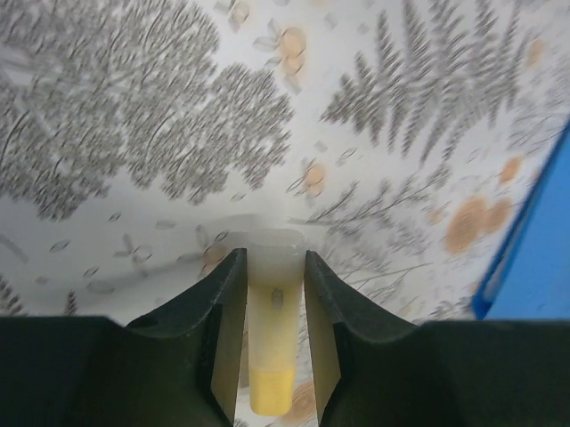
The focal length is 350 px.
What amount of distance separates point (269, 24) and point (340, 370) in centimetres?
12.5

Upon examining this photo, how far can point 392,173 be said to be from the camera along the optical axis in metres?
0.198

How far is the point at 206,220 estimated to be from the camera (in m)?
0.151

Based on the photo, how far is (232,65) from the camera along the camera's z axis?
5.21 inches

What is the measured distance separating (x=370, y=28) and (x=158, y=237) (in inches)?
5.15

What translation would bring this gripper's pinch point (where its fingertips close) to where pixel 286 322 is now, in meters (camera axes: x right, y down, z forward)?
(0.005, 0.030, 0.009)

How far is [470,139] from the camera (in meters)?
0.223

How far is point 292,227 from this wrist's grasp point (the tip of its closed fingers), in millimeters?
31

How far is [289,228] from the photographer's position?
0.576 feet

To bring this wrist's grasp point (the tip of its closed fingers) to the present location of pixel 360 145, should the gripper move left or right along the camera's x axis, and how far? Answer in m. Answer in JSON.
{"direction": "right", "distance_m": 0.044}

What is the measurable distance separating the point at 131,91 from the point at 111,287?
0.254 ft

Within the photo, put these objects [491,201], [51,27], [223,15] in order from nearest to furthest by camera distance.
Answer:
[51,27] < [223,15] < [491,201]

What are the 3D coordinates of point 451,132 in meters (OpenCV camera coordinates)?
(0.105, -0.051, 0.211)

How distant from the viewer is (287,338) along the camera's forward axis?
16.3cm

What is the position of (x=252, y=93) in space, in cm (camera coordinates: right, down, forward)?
(-1.0, -5.0, 14.0)

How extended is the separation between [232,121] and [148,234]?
5.7 cm

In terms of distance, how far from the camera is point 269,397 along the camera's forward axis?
0.182 meters

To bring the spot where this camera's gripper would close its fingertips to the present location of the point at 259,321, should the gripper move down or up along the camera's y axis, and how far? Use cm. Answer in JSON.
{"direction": "down", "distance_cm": 3.0}

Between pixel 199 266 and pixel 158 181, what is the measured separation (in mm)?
44

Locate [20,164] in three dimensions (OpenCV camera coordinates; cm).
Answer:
(-8.3, -1.7, 11.1)

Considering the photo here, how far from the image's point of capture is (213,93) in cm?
13.3

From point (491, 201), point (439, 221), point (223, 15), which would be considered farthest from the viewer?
point (491, 201)

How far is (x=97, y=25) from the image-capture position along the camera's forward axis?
0.108 m

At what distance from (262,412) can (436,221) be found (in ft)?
0.538

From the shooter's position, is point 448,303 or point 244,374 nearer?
point 244,374

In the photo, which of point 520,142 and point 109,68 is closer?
point 109,68

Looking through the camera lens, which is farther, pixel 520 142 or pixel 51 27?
pixel 520 142
